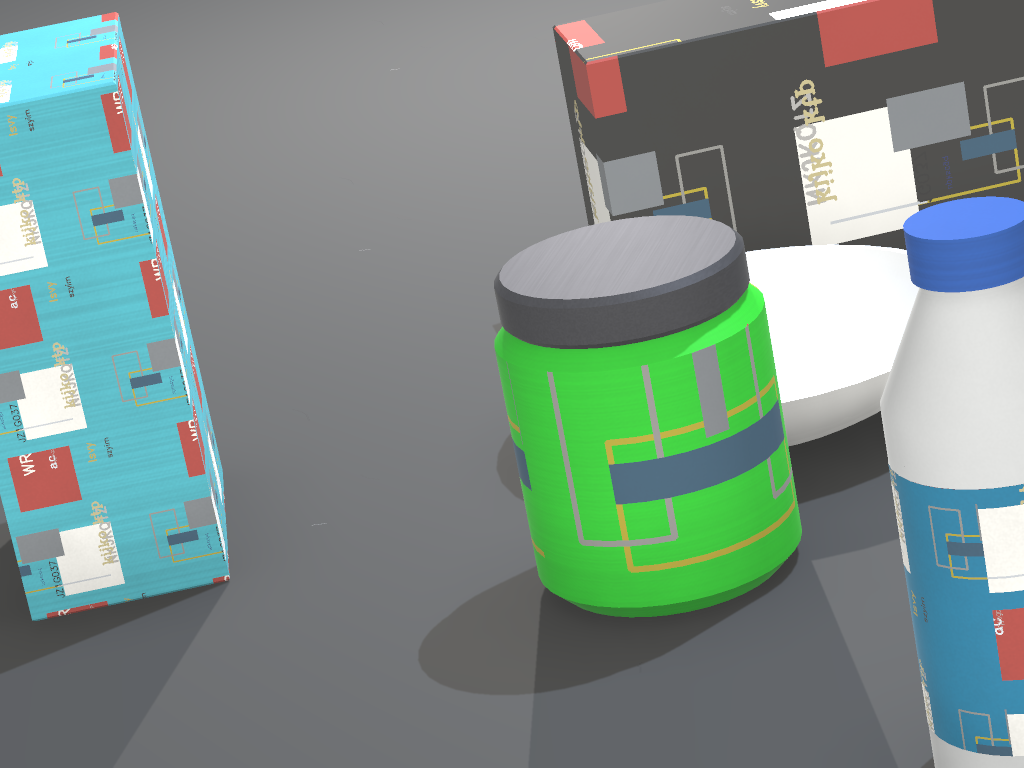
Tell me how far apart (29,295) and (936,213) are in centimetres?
32.3

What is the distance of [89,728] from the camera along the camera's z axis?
3.050ft

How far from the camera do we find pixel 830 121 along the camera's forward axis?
3.736ft

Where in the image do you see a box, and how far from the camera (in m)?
(95, 340), 0.984 m

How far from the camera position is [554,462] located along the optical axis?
0.919m

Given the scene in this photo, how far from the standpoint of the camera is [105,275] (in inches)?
38.47

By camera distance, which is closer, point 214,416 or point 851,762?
point 851,762

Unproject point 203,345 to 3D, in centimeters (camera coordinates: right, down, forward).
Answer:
(-11.8, -1.5, 123.9)

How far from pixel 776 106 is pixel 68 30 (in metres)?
0.255

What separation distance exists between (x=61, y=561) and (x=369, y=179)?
0.440 metres

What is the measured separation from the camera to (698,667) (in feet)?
2.935

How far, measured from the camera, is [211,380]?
3.932ft

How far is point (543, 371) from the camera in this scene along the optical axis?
2.980 feet

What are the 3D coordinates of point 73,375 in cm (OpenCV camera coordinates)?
(-13.4, -0.3, 98.6)

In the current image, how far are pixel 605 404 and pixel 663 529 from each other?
0.041m

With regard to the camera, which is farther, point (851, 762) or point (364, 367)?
point (364, 367)

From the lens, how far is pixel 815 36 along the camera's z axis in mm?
1128

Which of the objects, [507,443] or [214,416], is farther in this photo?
[214,416]
